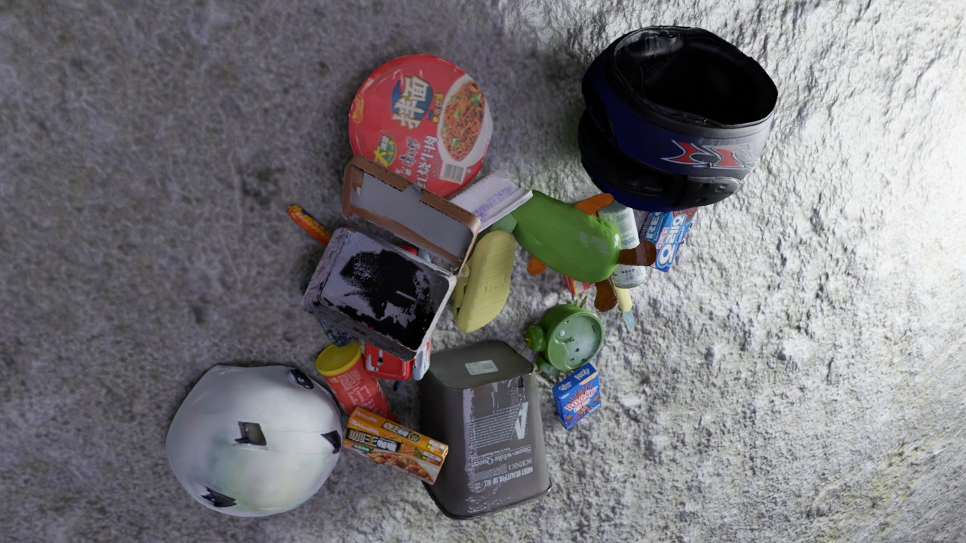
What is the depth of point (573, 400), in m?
1.256
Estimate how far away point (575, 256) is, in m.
1.040
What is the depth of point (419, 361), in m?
1.112
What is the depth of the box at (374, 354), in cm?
104.4
